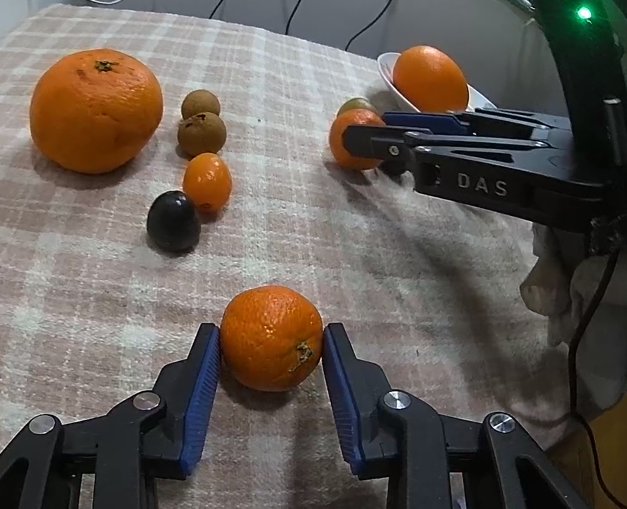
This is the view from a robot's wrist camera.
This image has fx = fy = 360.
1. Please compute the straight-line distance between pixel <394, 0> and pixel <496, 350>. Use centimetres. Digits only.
54.7
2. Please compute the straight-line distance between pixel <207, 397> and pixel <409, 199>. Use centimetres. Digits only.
18.6
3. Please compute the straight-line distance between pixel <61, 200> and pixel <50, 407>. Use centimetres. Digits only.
9.8
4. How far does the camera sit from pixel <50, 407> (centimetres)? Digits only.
9.1
